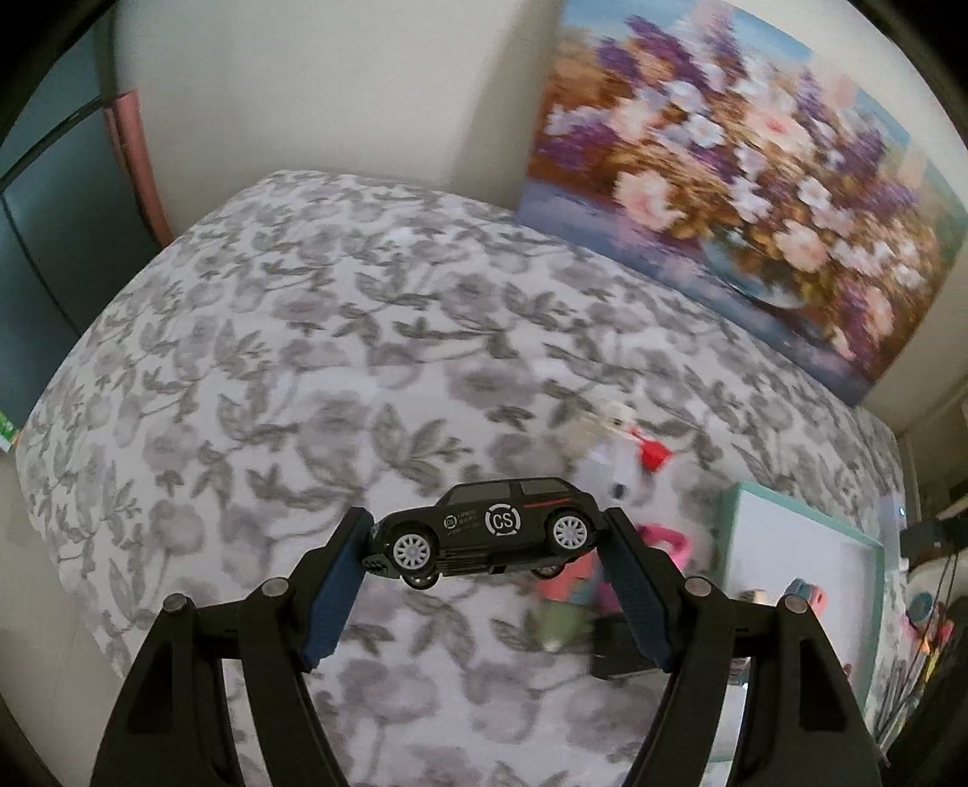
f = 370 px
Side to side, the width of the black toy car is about 2.7 centimeters.
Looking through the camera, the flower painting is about 27.8 centimeters away.
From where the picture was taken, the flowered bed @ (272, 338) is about 31.8 centimeters away.
